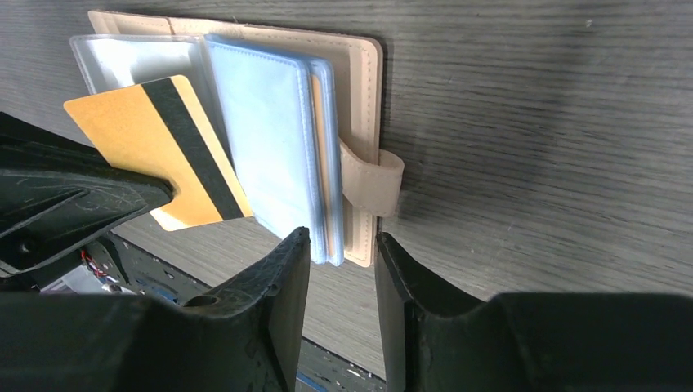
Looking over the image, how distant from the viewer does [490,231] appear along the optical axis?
0.432 feet

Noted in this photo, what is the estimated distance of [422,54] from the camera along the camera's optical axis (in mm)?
111

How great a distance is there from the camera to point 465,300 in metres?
0.077

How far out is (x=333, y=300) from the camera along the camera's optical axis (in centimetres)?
21.5

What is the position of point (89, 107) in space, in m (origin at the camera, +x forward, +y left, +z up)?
(0.147, 0.109, 0.038)

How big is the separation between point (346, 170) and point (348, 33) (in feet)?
0.156

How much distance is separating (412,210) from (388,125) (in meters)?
0.037

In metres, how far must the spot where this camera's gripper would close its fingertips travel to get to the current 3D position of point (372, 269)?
0.040

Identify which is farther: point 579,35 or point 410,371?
point 579,35

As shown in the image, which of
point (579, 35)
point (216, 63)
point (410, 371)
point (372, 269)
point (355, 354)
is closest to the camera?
point (410, 371)

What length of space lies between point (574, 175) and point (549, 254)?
32 mm

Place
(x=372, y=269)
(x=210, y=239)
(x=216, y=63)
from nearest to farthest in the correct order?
(x=216, y=63) → (x=372, y=269) → (x=210, y=239)

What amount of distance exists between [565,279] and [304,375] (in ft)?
0.808

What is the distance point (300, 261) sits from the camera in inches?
4.45

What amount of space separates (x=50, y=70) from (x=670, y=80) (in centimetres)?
34.7

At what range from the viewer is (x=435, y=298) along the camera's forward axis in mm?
77

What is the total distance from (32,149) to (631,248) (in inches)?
9.36

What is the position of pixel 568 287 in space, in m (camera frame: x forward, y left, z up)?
(0.127, -0.080, -0.032)

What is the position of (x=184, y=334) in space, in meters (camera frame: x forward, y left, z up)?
(0.041, 0.019, -0.016)

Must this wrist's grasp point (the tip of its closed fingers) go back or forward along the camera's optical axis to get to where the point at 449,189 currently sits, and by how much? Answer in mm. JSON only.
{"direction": "back", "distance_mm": 18}

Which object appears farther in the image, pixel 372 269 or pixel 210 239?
pixel 210 239

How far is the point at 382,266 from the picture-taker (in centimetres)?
10.8

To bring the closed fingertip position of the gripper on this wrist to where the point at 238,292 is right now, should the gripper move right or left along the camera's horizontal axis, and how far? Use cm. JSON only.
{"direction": "left", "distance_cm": 2.2}

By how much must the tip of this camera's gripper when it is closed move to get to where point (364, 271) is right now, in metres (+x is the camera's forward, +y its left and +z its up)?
(0.036, -0.011, -0.022)

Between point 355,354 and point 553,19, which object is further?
point 355,354

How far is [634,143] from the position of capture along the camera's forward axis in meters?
0.094

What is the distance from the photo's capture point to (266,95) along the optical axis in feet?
0.442
